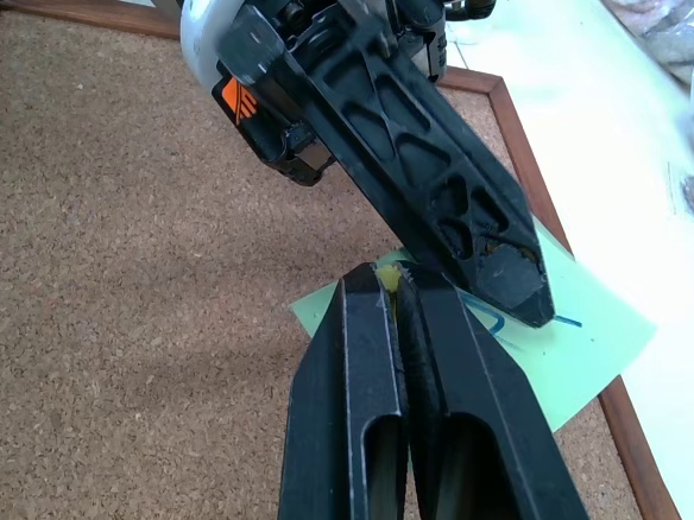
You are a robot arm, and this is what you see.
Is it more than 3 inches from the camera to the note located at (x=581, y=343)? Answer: yes
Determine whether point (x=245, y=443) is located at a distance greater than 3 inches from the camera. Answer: yes
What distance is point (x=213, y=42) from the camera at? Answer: approx. 4.6 inches
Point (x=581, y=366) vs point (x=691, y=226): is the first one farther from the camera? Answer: no
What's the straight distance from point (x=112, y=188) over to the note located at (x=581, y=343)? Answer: approx. 6.7 inches
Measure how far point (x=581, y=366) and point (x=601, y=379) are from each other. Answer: approx. 0.3 inches
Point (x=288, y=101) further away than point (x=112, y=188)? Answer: no
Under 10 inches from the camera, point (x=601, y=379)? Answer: yes
